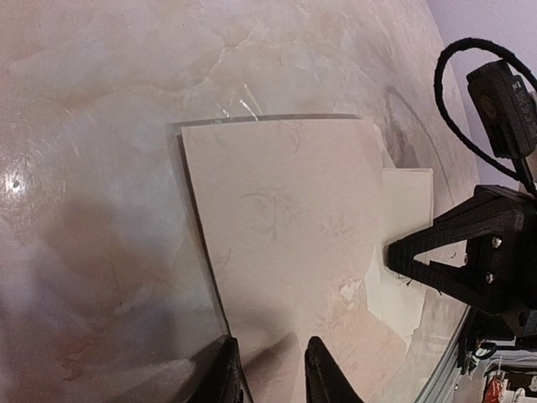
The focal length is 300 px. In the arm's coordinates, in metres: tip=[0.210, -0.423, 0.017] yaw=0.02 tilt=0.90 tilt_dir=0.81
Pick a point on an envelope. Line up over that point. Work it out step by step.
Envelope: at (285, 227)
Where the gripper would land: (257, 343)
Offset right in the image ~ 0.014 m
Offset up in the image ~ 0.043 m
Image right, in the arm's axes = (cos(yaw), sin(yaw)) = (cos(0.02), sin(0.02)) = (1.000, 0.020)
Image up, in the arm's axes = (-sin(yaw), cos(yaw)) = (-0.020, 1.000)
Move = offset right * image right + offset up * image up = 0.014 * (1.000, 0.020) + 0.043 * (-0.020, 1.000) = (0.013, 0.043) m
Goal = tip + move = (0.210, -0.423) + (0.013, 0.043) = (0.223, -0.380) m
Distance to move = sqrt(0.013**2 + 0.043**2) = 0.045 m
Already lined up (within 0.02 m)? 0.045 >= 0.02, so no
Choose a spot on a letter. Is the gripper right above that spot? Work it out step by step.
Letter: at (410, 219)
Where the gripper would land: (257, 343)
Offset right in the image ~ 0.095 m
Offset up in the image ~ 0.046 m
Image right, in the arm's axes = (cos(yaw), sin(yaw)) = (cos(0.02), sin(0.02)) = (1.000, 0.020)
Image up, in the arm's axes = (-sin(yaw), cos(yaw)) = (-0.020, 1.000)
Move = offset right * image right + offset up * image up = 0.095 * (1.000, 0.020) + 0.046 * (-0.020, 1.000) = (0.094, 0.048) m
Goal = tip + move = (0.210, -0.423) + (0.094, 0.048) = (0.304, -0.375) m
Distance to move = sqrt(0.094**2 + 0.048**2) = 0.106 m
Lined up (within 0.02 m)? 0.106 >= 0.02, so no
